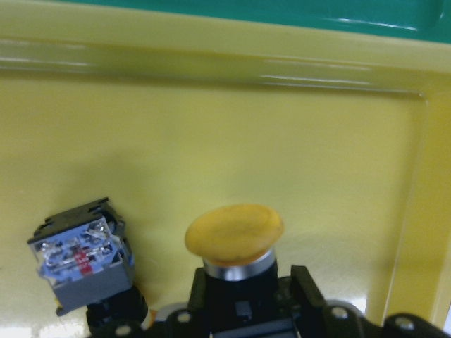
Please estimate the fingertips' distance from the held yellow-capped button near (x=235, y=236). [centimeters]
3.2
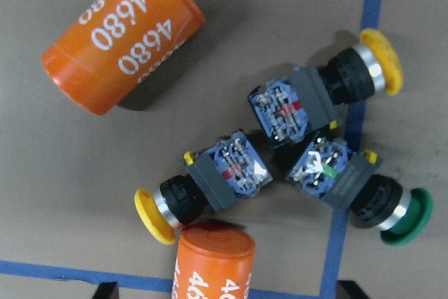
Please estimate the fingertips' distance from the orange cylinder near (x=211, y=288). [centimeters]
4.0
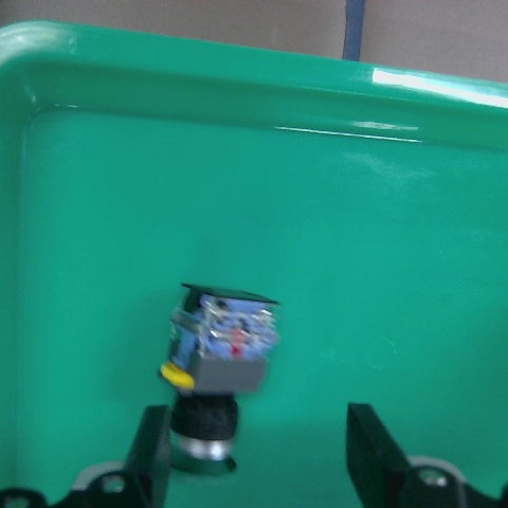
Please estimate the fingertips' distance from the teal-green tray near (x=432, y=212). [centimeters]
15.5
